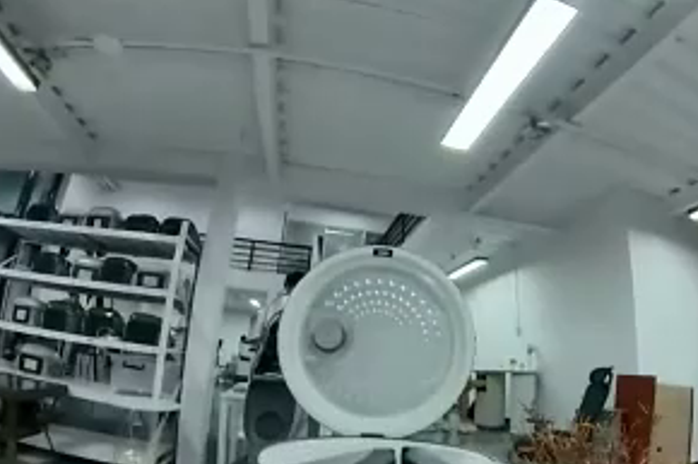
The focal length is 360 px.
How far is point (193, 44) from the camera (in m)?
1.900
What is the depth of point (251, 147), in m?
3.014
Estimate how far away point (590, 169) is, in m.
2.970
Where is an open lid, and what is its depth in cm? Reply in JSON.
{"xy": [374, 349], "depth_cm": 49.0}
